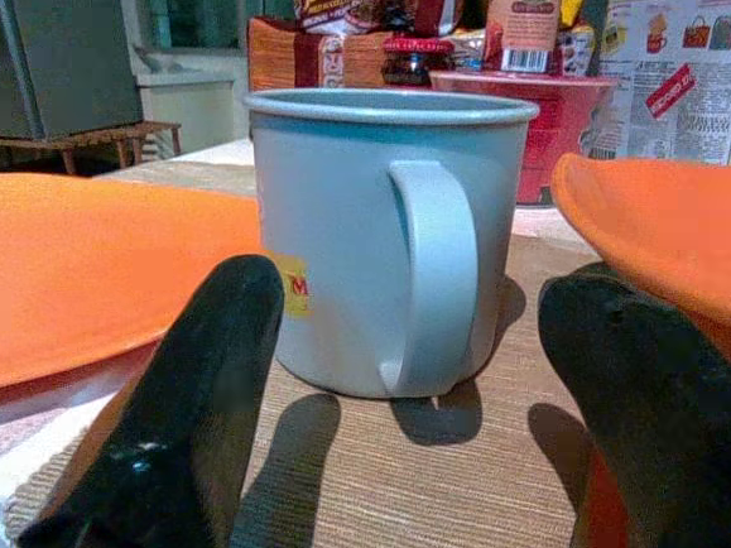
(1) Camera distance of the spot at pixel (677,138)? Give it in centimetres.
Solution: 34.9 cm.
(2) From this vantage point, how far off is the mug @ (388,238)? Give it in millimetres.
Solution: 118 mm.
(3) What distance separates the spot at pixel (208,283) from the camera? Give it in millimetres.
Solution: 86 mm.
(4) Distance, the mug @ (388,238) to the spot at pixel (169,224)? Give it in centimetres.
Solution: 17.5 cm.
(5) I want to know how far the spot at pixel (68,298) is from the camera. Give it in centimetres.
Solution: 18.9 cm.
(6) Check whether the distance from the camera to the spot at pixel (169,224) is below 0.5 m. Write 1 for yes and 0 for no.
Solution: 1
